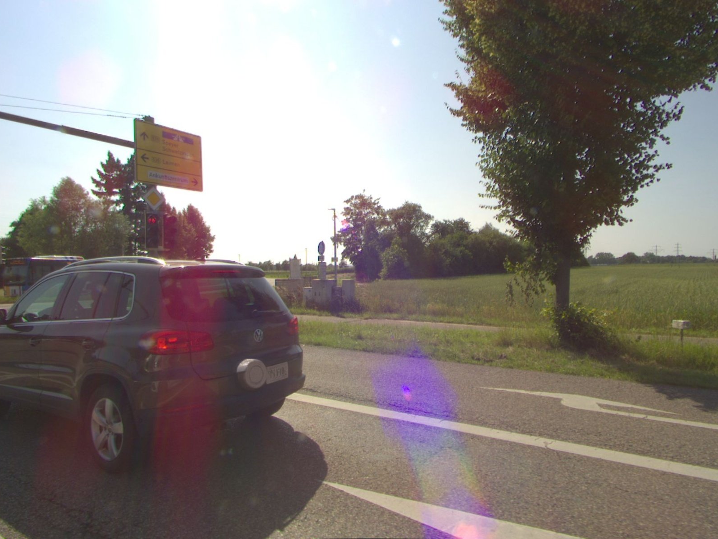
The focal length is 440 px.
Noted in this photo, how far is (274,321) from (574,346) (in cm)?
704

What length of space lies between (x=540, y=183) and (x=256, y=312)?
6.90m

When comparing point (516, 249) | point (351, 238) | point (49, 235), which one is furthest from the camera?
point (351, 238)

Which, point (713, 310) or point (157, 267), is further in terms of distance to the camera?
point (713, 310)

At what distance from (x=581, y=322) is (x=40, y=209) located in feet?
170

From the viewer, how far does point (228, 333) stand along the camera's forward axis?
140 inches

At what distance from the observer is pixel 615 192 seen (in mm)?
8466

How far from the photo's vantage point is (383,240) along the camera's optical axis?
4922 cm

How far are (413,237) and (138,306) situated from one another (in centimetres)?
4424

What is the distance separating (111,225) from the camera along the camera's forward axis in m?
48.2

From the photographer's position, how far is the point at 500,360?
26.5ft

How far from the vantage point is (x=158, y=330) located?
338 centimetres

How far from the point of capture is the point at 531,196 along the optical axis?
8.78 m

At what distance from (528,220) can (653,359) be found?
341 centimetres

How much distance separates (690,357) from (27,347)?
32.7 feet

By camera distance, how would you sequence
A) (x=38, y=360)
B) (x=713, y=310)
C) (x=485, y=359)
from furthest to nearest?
(x=713, y=310)
(x=485, y=359)
(x=38, y=360)

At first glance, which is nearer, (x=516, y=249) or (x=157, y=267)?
(x=157, y=267)

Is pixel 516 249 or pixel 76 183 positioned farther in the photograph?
pixel 516 249

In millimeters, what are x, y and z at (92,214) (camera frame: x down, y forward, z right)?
(-5472, 46229, -27549)

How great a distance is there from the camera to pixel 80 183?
4823cm

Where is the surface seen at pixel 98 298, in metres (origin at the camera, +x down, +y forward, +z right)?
(0.23, 3.81, -2.22)

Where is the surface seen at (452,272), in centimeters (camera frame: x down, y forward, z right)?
(39, 5111, 1086)

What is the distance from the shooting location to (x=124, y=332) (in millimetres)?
3293
